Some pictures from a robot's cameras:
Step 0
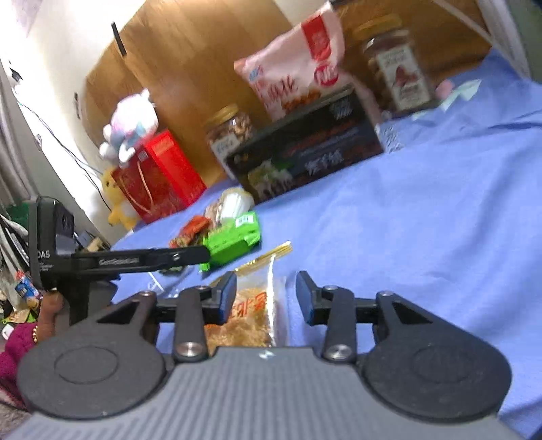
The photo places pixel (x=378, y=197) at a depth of 8 inches.
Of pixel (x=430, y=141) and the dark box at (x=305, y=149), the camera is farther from the dark box at (x=305, y=149).
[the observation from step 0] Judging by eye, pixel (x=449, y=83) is 12 inches from the camera.
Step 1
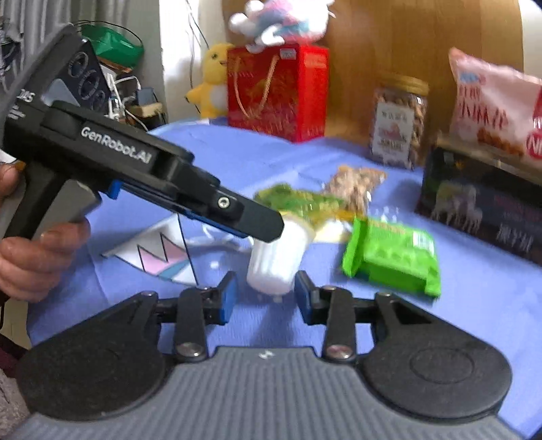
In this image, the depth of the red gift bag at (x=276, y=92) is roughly 17 inches.
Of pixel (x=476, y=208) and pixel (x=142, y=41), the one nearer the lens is pixel (x=476, y=208).
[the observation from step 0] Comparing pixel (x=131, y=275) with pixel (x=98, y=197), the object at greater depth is pixel (x=98, y=197).
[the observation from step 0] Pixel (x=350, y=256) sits 7 inches from the camera.
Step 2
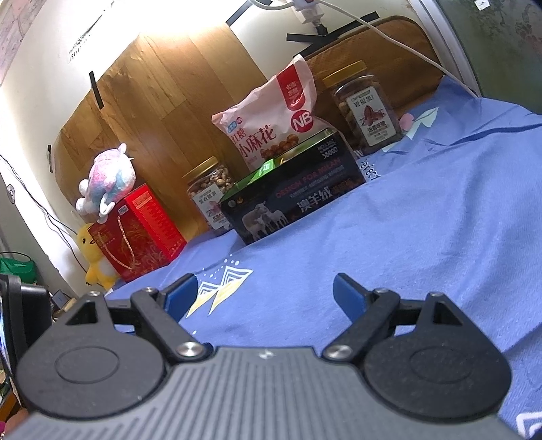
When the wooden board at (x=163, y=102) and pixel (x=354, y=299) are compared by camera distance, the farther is the wooden board at (x=163, y=102).
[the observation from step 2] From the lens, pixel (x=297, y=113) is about 17 inches away.
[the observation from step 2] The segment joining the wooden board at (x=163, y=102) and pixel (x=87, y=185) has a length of 11 inches.
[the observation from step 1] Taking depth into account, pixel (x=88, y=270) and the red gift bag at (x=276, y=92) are 17 inches apart.
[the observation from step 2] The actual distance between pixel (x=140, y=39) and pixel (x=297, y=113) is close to 18 inches.
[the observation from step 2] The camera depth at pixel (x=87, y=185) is 21 inches.
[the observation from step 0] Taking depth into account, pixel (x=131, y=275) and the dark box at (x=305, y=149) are 15 inches apart.
